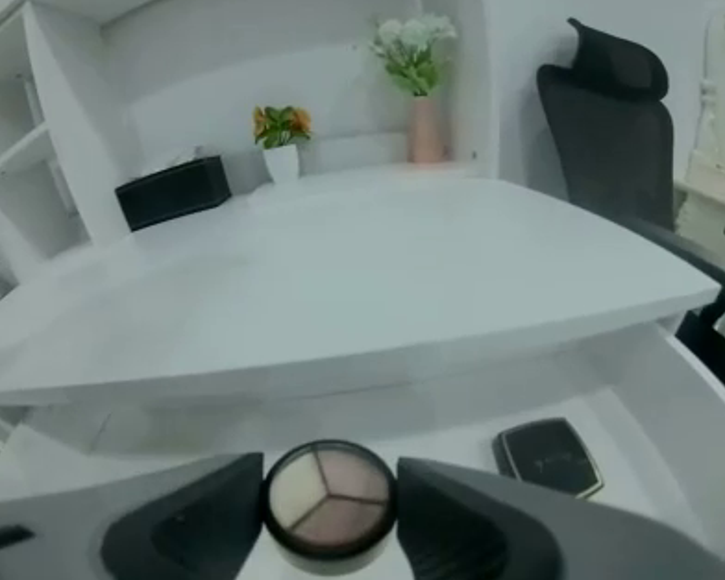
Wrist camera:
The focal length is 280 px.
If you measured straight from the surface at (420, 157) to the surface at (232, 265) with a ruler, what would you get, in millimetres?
Looks like 479 mm.

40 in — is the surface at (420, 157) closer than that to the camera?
Yes

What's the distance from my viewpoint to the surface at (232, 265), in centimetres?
The depth is 21.4 cm.

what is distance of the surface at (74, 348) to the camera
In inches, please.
The surface at (74, 348) sits about 5.1 in away.

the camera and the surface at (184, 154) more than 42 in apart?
No

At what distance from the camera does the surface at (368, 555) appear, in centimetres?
I'd estimate 7.0 cm.

